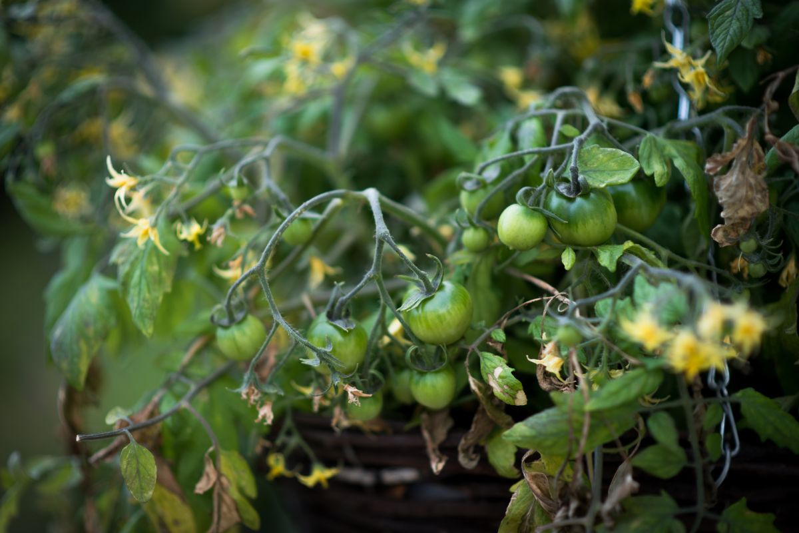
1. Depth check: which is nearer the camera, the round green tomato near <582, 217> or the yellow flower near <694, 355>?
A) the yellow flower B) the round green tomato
A) the yellow flower
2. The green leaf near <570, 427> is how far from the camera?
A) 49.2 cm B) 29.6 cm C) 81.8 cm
B) 29.6 cm
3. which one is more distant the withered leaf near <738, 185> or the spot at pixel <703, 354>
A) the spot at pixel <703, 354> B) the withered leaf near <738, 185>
B) the withered leaf near <738, 185>
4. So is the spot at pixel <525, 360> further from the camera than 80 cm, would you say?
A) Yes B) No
B) No
